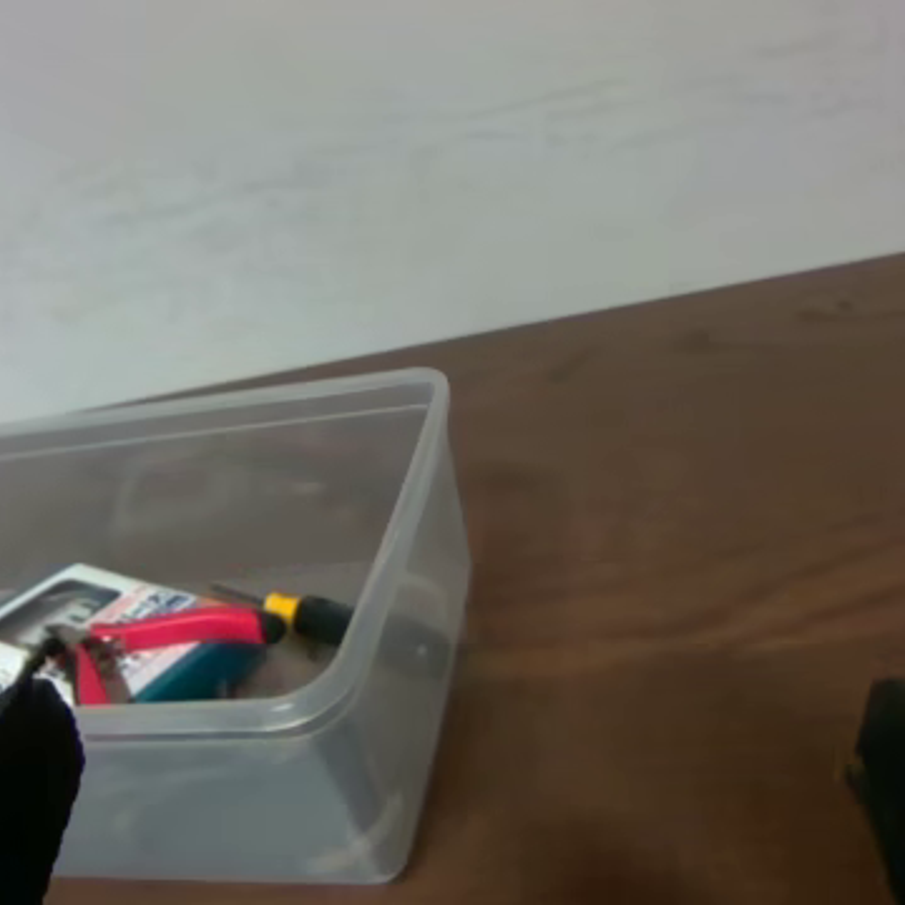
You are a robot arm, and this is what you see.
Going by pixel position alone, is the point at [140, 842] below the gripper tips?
Yes.
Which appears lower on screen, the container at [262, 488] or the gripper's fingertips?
The gripper's fingertips are lower in the photo.
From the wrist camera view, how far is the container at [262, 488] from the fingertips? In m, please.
Around 0.329 m to the container at [262, 488].
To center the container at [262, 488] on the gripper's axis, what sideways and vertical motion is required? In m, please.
You'd move 0.101 m to the left and 0.116 m down.
